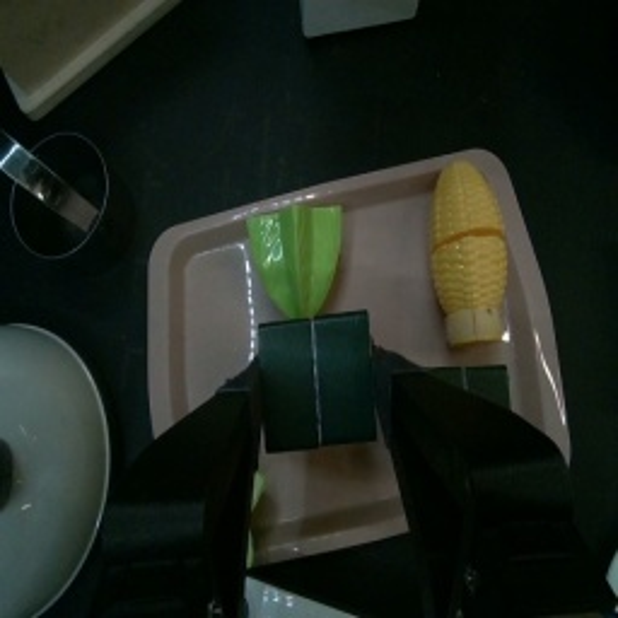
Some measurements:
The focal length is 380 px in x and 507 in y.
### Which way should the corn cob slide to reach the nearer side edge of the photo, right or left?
right

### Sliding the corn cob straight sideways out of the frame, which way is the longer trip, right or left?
left

